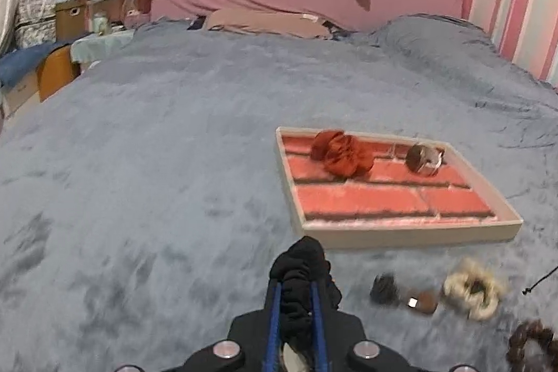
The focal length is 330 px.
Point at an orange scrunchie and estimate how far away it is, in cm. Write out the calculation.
Pixel: (344, 158)
Edge pixels: (318, 135), (365, 173)
Size in the image = √((365 - 318)² + (173 - 135)²) = 60 px
True size ≈ 9.0 cm
Depth = focal length · true size / size in the image = 330 · 9.0 / 60 = 49.5 cm
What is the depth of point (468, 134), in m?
0.724
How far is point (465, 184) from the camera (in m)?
0.515
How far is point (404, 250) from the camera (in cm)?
36.1
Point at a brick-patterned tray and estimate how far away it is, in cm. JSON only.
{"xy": [391, 207], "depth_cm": 42.8}
